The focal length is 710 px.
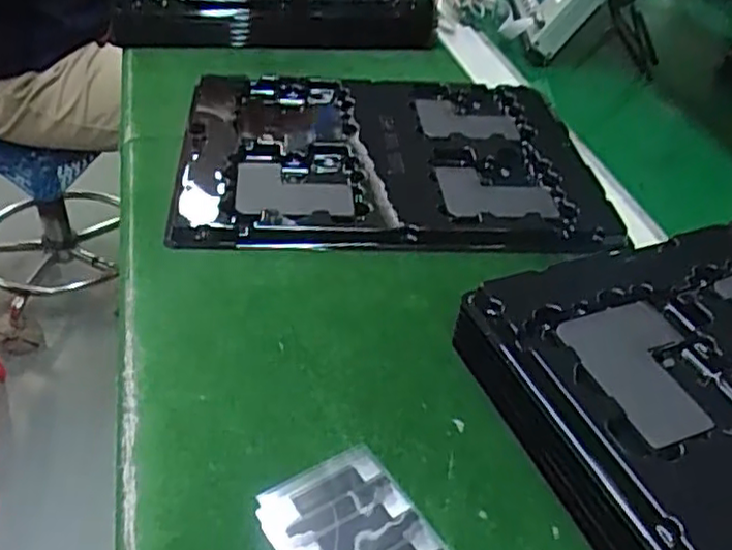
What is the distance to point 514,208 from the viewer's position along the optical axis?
47.1 centimetres

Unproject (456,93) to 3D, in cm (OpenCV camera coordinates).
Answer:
(7.7, -15.5, 60.2)

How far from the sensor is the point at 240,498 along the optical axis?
303 mm

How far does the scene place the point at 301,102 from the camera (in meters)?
0.592

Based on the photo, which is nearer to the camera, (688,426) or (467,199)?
(688,426)

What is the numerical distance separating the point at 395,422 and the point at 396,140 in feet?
0.833

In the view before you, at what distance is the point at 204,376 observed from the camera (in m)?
0.354

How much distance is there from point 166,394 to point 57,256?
47.16 inches

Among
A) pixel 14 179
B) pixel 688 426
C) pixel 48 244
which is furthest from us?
pixel 48 244

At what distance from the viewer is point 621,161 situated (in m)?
0.762

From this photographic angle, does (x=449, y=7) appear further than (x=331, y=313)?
Yes

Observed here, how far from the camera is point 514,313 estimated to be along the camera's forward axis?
1.140 ft

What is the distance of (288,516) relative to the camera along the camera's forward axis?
297 mm

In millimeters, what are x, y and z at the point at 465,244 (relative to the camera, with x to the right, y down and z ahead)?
(64, -20, 452)

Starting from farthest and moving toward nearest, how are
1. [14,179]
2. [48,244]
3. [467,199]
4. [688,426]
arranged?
1. [48,244]
2. [14,179]
3. [467,199]
4. [688,426]

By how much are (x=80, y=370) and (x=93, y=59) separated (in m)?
0.695

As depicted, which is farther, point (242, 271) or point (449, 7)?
point (449, 7)

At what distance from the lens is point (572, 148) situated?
534 millimetres

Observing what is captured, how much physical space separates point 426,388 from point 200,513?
4.98 inches

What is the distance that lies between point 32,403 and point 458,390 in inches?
54.47

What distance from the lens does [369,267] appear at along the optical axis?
428mm

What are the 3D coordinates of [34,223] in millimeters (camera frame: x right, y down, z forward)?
(-659, -102, 1405)

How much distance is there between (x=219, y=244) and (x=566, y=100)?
40.8cm
